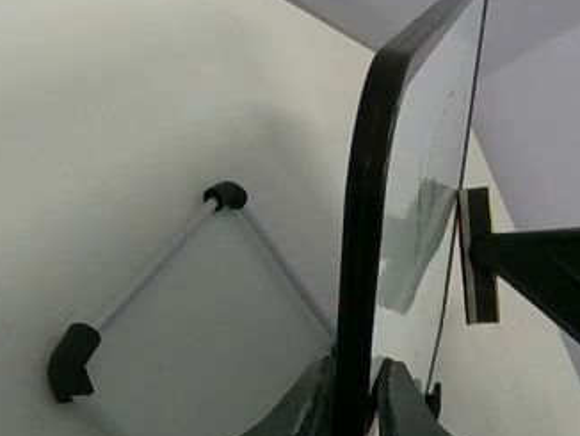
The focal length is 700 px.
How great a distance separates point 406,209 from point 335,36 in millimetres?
485

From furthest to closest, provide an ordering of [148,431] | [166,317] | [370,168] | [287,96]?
1. [287,96]
2. [166,317]
3. [148,431]
4. [370,168]

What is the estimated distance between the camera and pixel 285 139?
0.433m

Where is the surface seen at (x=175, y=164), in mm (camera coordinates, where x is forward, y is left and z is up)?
(325, 50, 23)

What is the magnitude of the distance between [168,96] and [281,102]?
0.119 m

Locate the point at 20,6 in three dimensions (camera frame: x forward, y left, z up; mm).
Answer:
(288, 100, 79)

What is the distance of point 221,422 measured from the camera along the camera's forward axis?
0.273 meters

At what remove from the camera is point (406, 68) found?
118 millimetres

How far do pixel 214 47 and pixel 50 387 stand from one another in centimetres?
24.0

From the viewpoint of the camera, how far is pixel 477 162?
88.2 cm

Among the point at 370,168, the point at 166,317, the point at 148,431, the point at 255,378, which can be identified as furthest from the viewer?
the point at 255,378

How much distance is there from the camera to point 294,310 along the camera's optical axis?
355 mm

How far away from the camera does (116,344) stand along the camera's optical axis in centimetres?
24.8

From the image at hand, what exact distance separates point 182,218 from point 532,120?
745 millimetres

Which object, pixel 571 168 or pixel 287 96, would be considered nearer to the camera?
pixel 287 96

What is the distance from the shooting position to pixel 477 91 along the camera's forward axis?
98.2cm

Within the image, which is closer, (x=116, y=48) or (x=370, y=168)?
(x=370, y=168)

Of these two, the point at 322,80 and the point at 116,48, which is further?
the point at 322,80

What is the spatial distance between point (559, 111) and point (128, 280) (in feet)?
2.610

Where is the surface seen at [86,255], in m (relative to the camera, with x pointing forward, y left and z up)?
(0.256, 0.070, -0.014)

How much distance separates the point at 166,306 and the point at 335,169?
0.740 feet

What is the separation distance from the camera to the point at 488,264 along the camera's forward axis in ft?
1.142

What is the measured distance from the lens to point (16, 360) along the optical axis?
214 mm
